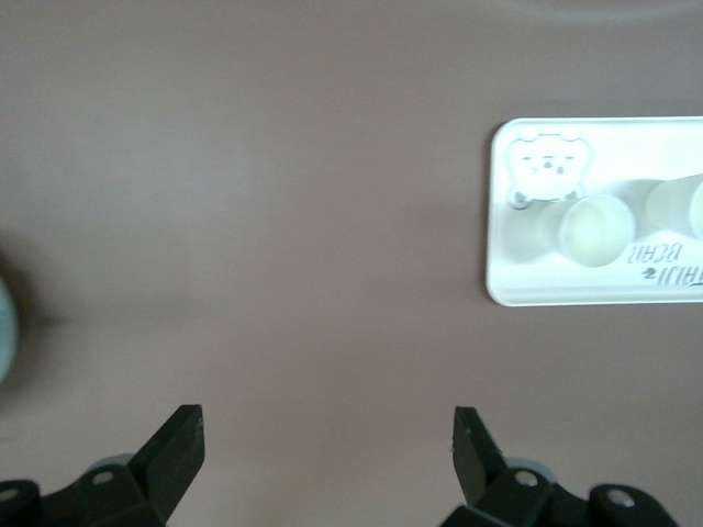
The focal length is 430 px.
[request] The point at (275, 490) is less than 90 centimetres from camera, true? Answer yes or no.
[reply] yes
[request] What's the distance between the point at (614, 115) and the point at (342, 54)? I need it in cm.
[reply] I get 32.5 centimetres.
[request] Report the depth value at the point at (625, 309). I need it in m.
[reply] 0.537 metres from the camera.
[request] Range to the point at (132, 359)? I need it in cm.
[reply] Looks like 53.7 centimetres.
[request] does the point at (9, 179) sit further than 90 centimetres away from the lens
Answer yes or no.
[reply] no
